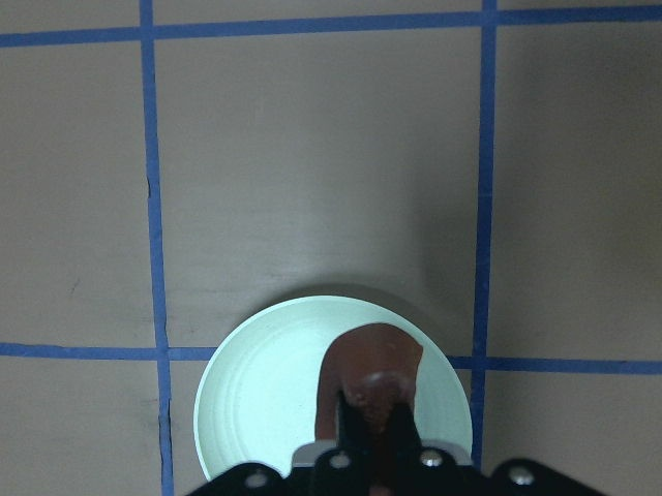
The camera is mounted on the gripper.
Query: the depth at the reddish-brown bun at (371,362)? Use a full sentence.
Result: The camera sees the reddish-brown bun at (371,362) at a depth of 15.7 centimetres.
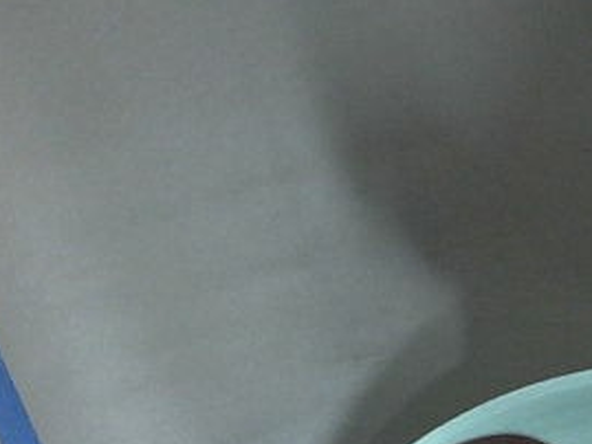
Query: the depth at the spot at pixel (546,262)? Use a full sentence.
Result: The camera sees the spot at pixel (546,262) at a depth of 23.7 centimetres.
